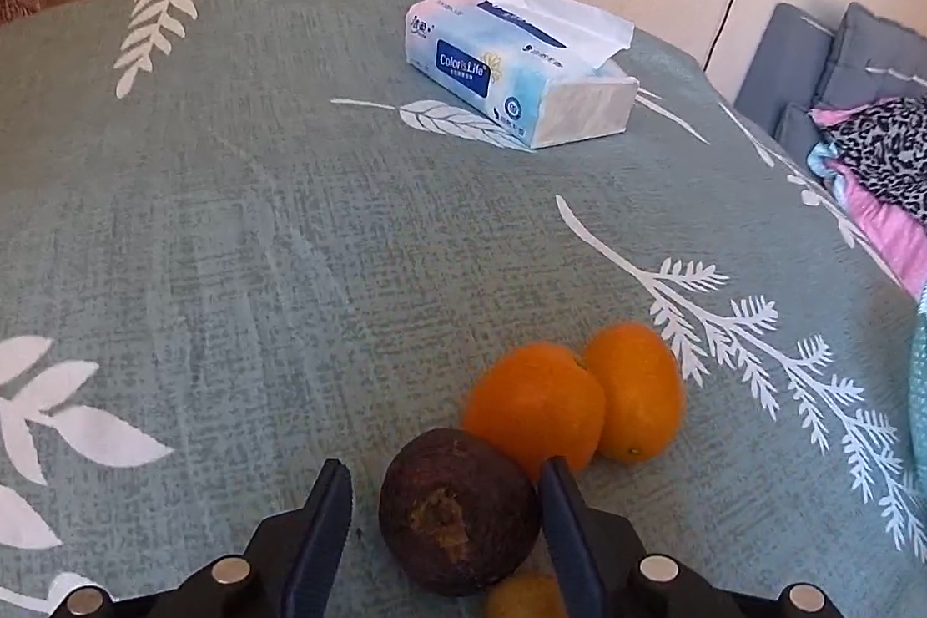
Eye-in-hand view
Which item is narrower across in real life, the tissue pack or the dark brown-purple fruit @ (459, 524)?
the dark brown-purple fruit
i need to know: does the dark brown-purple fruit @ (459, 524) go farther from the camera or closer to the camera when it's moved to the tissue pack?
farther
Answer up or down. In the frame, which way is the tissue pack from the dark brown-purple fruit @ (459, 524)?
up
